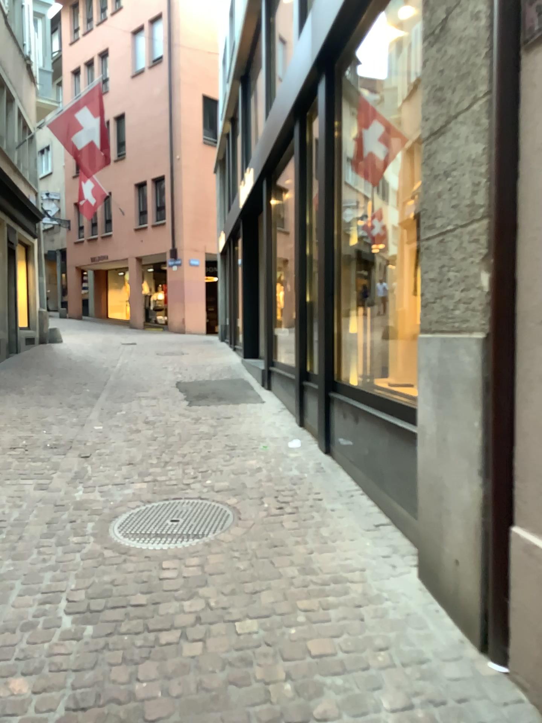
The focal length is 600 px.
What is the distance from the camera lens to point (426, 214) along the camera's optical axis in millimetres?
2461

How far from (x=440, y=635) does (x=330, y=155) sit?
365cm

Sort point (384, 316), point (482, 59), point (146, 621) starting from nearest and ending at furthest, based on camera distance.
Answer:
point (482, 59) → point (146, 621) → point (384, 316)

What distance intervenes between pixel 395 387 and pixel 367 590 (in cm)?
247

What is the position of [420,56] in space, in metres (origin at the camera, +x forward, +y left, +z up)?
(2.59, -0.65, 1.29)

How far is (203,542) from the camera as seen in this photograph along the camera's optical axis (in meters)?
3.14

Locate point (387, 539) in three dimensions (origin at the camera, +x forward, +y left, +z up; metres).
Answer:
(3.11, -0.61, -0.97)

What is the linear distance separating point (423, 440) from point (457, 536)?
0.44 metres

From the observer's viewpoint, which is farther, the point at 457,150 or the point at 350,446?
the point at 350,446

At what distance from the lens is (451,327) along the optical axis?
2.32 metres

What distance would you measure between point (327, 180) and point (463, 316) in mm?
2871

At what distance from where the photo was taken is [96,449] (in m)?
4.91

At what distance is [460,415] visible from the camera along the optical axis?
2258 mm

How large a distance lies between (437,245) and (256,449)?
2.93m

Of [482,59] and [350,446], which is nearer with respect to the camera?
[482,59]

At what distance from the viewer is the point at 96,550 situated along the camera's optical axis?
10.0ft

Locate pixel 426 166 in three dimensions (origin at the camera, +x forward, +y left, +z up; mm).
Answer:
(2451, -643, 768)

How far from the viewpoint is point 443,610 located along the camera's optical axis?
2414mm

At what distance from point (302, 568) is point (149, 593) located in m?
0.71

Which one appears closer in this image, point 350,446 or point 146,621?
point 146,621

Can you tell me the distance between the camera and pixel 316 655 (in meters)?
2.14

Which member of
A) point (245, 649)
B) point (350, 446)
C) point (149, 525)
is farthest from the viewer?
point (350, 446)

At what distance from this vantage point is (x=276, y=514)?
3508mm
